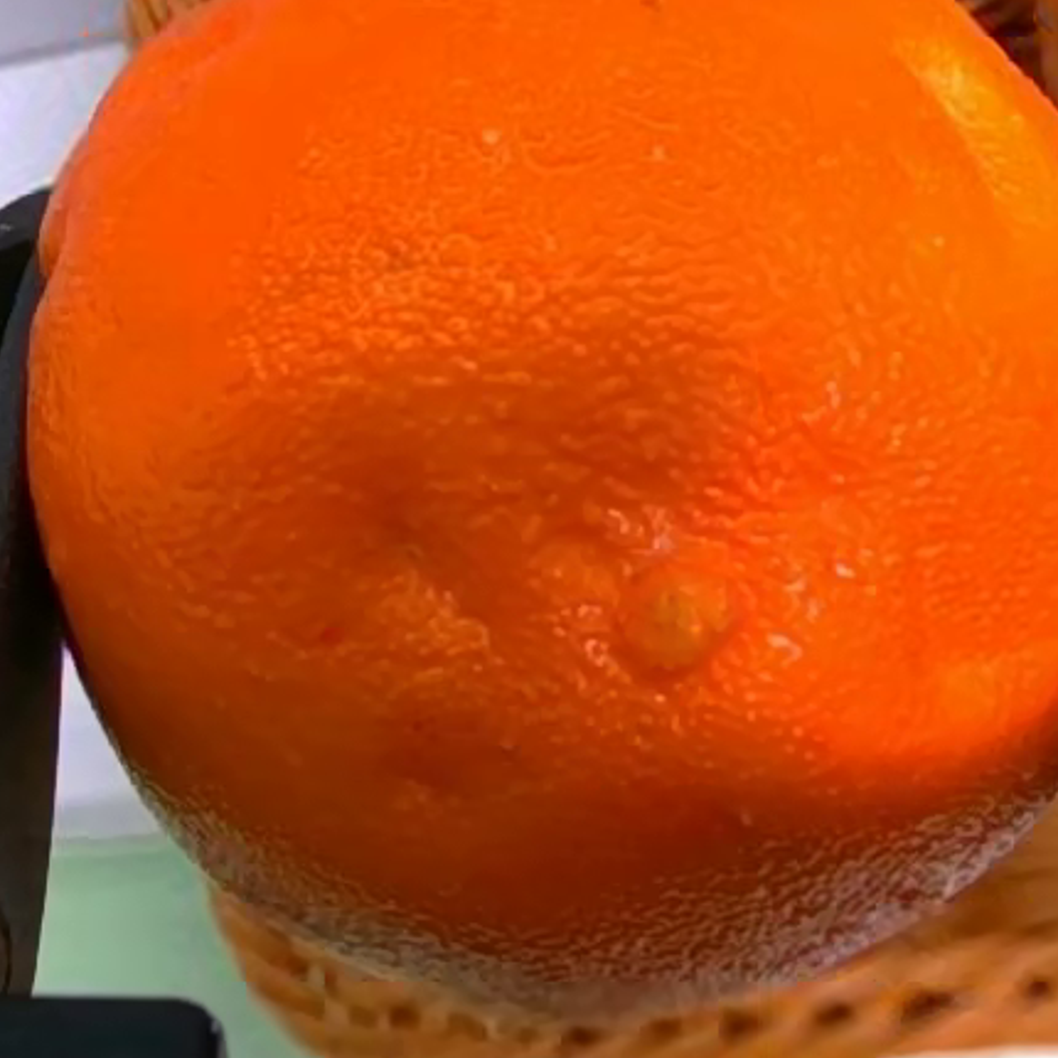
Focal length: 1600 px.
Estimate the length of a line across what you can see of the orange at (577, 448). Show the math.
Real size ~ 6.2 cm
Edge pixels: (127, 761), (1057, 116)
Apparent size = sqrt((1057 - 127)**2 + (761 - 116)**2) = 1132 px
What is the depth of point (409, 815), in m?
0.079
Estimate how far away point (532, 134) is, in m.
0.079
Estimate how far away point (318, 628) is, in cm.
7.9
